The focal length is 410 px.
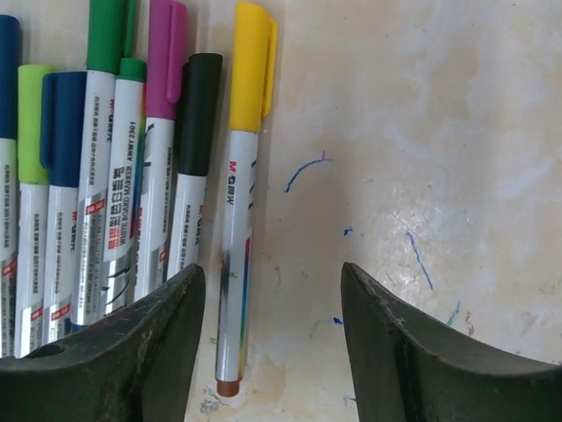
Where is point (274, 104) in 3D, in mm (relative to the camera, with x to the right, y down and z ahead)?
(-2, -39, 150)

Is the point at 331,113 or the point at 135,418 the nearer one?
the point at 135,418

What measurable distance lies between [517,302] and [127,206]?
0.497 ft

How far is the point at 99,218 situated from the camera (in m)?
0.152

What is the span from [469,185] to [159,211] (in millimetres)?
114

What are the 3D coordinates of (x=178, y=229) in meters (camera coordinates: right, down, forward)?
(-0.038, 0.007, 0.151)

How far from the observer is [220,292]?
0.519ft

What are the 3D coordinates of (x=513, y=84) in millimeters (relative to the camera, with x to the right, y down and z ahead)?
(83, -45, 144)

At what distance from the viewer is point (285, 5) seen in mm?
145

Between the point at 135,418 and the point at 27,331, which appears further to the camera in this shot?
the point at 27,331

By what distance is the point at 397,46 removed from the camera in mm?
145

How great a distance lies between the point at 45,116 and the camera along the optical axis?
0.479 feet

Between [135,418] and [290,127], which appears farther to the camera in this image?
[290,127]

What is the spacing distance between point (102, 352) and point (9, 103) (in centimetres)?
12.0

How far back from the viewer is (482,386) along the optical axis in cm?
4.6

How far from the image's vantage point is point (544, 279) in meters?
0.153

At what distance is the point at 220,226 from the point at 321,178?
43mm

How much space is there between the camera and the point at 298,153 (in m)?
0.152

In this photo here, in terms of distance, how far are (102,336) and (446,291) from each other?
0.124m

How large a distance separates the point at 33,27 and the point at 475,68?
16.2cm

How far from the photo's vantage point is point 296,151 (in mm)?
152
